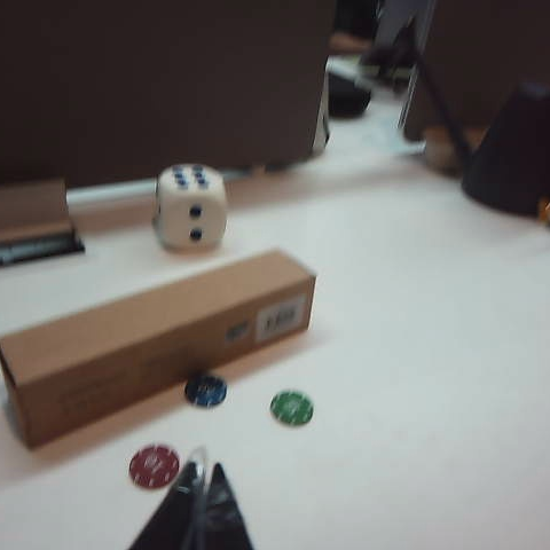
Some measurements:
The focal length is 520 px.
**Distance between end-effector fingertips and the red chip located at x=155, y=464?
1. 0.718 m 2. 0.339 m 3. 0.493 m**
2.

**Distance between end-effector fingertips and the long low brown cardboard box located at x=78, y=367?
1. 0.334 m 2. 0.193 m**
1.

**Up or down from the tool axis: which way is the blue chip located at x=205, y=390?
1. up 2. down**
2.

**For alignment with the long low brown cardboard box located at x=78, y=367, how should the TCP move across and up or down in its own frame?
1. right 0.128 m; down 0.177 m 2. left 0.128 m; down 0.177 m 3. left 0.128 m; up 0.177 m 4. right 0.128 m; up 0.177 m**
2.

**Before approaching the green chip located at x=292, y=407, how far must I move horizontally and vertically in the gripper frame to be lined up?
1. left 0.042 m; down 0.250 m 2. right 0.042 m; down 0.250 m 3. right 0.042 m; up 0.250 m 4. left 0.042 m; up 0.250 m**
2.

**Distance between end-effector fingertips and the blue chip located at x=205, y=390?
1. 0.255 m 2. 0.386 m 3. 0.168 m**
2.

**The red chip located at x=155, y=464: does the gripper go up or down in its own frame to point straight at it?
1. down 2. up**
1.

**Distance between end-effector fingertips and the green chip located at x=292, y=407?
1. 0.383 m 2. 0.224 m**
1.

